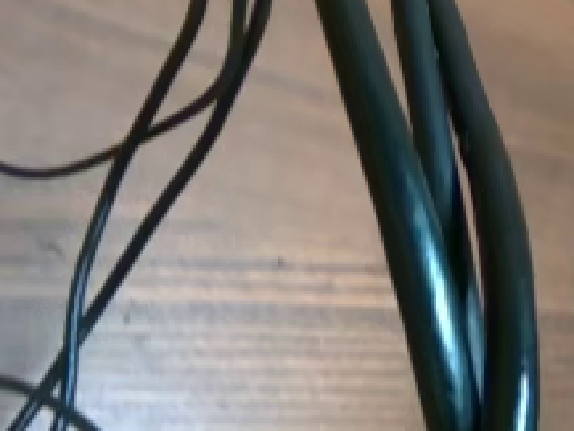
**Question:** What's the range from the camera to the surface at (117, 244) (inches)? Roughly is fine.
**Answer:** 16 in.

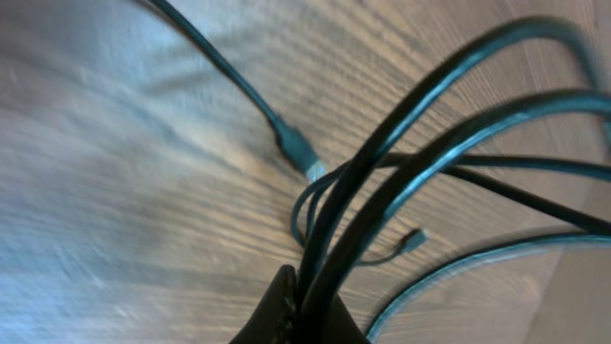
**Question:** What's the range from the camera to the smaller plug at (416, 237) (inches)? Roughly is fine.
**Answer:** 11 in.

